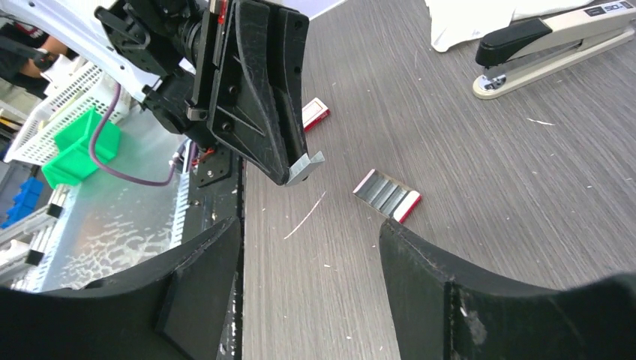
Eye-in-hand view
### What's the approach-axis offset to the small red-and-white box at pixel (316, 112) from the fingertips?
31.2 centimeters.

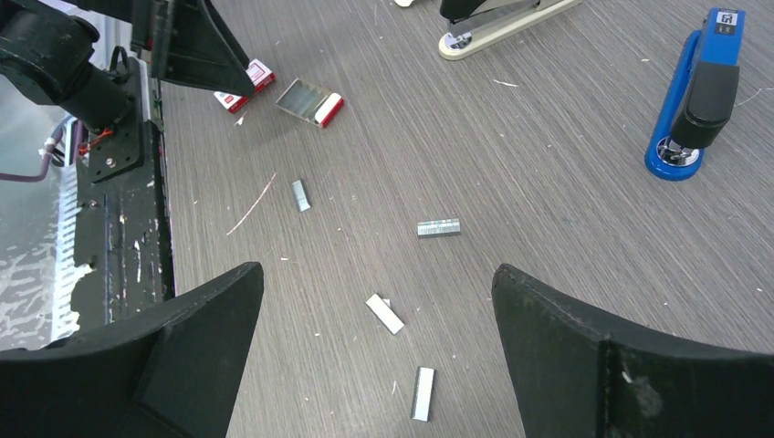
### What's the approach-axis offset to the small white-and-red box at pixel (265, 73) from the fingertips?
34.7 centimeters.

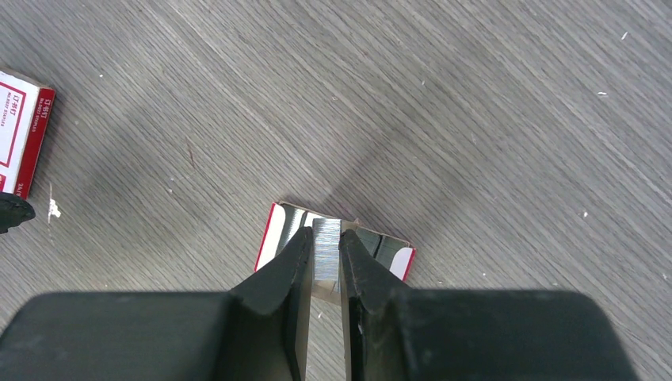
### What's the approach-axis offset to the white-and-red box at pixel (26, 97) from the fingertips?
7.2 centimeters.

